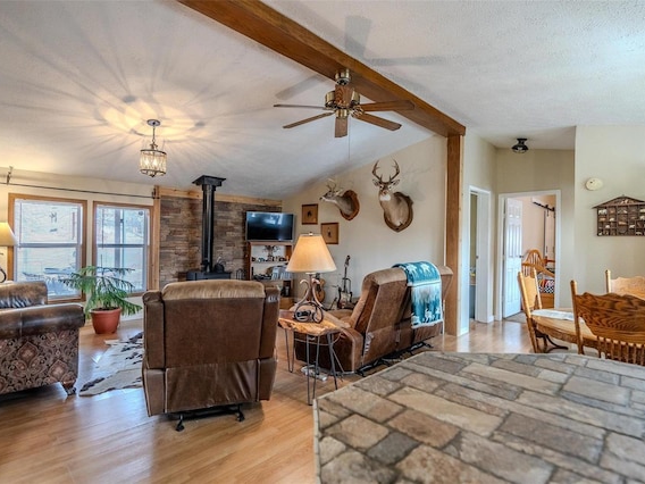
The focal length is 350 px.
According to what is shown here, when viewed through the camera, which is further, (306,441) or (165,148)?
(165,148)

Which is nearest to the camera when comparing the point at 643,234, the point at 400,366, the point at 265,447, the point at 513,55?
the point at 400,366

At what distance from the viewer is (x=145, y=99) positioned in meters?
3.44

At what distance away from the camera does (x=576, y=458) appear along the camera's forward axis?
68 centimetres

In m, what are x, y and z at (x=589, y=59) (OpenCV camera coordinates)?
(2.03, -1.38, 2.72)

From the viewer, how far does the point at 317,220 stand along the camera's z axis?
23.0ft

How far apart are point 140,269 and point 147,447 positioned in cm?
423

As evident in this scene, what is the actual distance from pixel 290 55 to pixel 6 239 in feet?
13.4

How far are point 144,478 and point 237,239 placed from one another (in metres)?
5.26

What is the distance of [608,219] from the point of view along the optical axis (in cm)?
399

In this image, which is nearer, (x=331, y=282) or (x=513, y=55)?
(x=513, y=55)

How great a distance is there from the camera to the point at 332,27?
2.62 m

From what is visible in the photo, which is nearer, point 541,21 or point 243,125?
point 541,21

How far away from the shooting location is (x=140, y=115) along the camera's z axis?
3.73 metres

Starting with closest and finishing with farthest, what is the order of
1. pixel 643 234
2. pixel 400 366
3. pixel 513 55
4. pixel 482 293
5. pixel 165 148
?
pixel 400 366 < pixel 513 55 < pixel 643 234 < pixel 165 148 < pixel 482 293

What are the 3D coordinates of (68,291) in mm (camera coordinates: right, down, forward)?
(-3784, 735, 5203)

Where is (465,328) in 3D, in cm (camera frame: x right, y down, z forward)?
(206, 126, 515)

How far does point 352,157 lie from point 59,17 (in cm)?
418

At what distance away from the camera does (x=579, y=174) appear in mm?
4176

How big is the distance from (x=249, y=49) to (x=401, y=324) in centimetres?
300

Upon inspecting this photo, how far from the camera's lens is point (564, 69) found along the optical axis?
9.55 feet

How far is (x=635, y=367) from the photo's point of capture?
3.93 ft

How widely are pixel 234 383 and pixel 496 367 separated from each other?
6.36 ft
